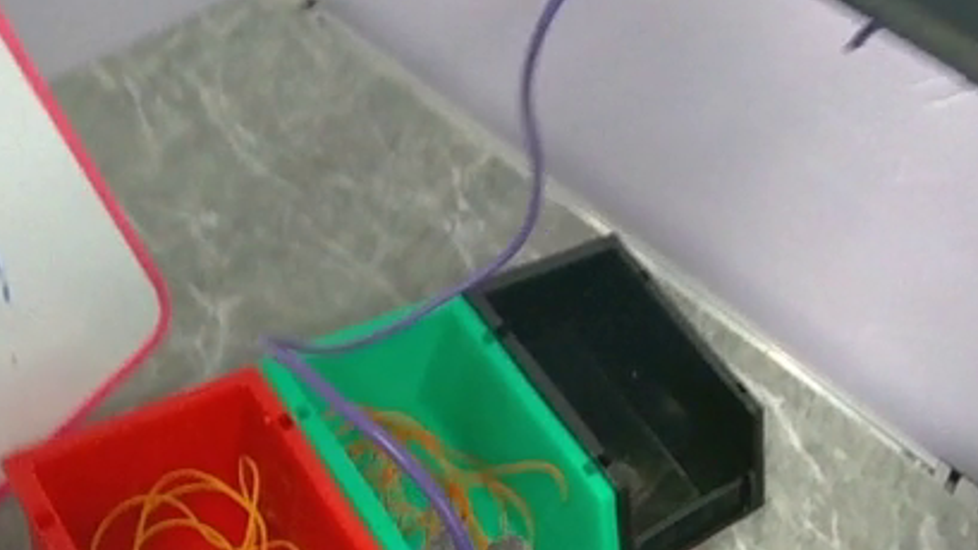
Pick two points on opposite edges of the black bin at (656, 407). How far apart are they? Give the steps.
Real size ≈ 18.1 cm
Edges: (558, 254), (712, 532)
Size in pixels = sqrt((712 - 558)^2 + (532 - 254)^2) = 318 px
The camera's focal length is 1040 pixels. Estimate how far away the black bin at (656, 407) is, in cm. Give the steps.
Distance from the camera = focal length * real size / size in pixels = 1040 * 18.1 / 318 = 59.2 cm
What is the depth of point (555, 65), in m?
0.752
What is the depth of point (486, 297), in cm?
55.9
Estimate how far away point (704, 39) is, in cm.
67.8
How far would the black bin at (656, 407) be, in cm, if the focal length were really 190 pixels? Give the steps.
Distance from the camera = focal length * real size / size in pixels = 190 * 18.1 / 318 = 10.8 cm
